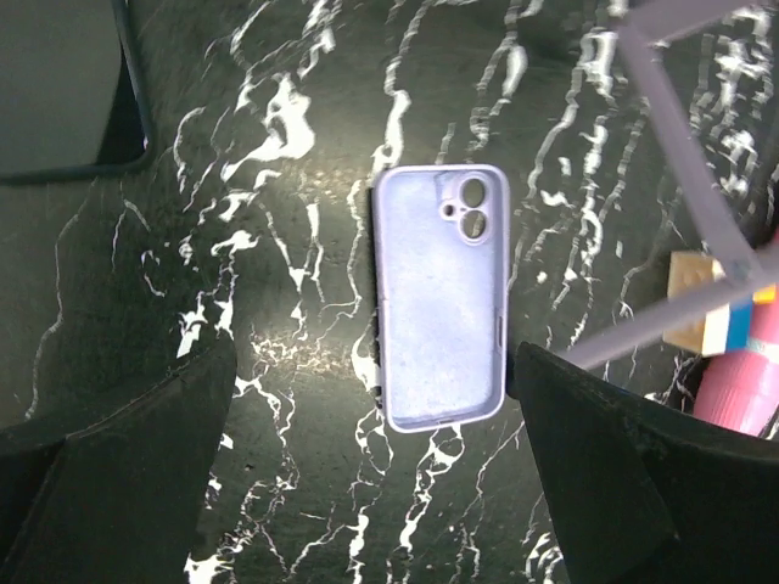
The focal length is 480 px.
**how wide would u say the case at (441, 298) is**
~78 mm

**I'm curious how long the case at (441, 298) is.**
~152 mm

